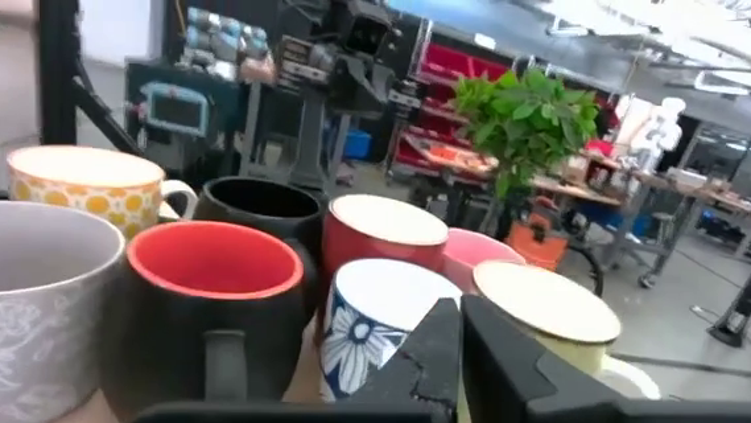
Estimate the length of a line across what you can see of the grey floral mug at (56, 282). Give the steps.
Actual span ≈ 11.5 cm
Edges: (56, 206), (56, 418)
Apparent span = 418 − 206 = 212 px
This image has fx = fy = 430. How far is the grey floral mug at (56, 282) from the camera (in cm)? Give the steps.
Depth = focal length × actual span ÷ apparent span = 430 × 11.5 ÷ 212 = 23.3 cm
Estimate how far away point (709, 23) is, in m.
4.275
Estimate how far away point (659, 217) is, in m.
3.652
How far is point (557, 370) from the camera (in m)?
0.066
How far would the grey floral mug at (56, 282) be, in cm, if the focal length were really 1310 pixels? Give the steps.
Depth = focal length × actual span ÷ apparent span = 1310 × 11.5 ÷ 212 = 71.1 cm
